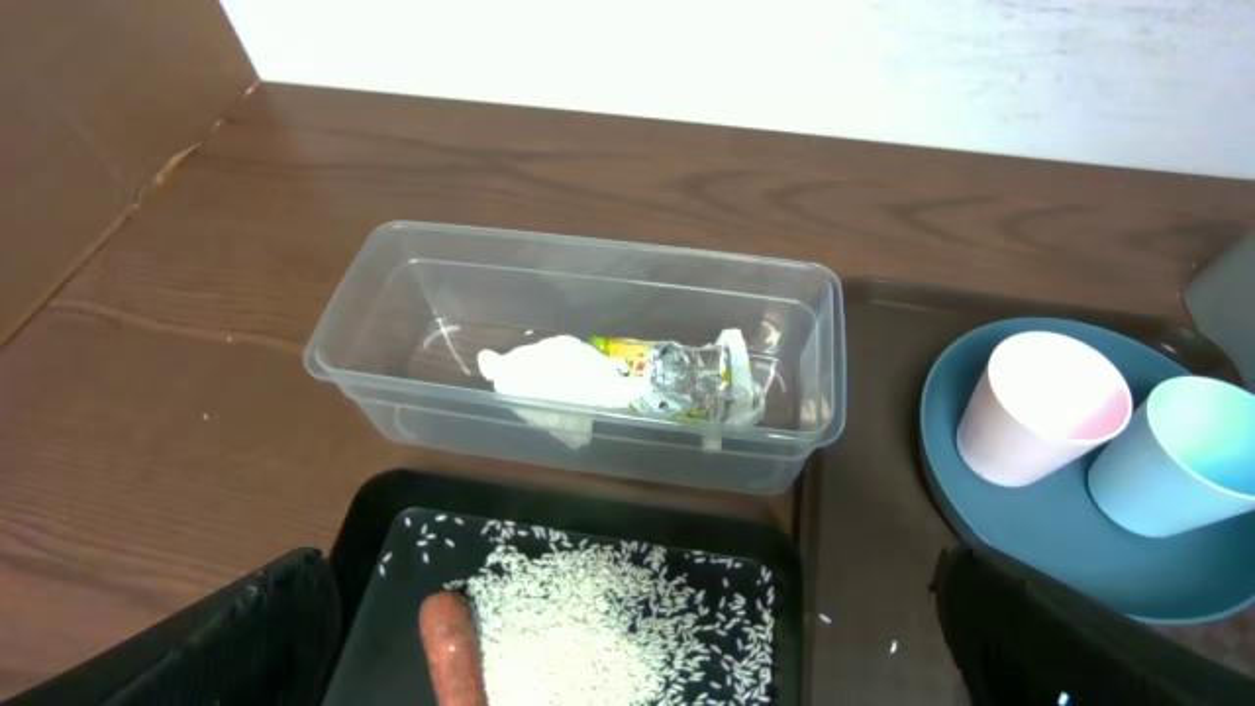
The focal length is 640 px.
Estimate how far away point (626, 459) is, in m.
0.413
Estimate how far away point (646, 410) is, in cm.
41.8
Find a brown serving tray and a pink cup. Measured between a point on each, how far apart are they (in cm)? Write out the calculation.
Brown serving tray: pixel (873, 536), depth ≈ 40.1 cm
Pink cup: pixel (1052, 399), depth ≈ 38.0 cm
Offset across the image ≈ 13.3 cm
Depth offset = 40.1 - 38.0 = 2.1 cm
Straight-line distance = √(offset across the image² + depth offset²) = √(13.3² + 2.1²) = 13.5 cm
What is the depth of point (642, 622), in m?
0.373
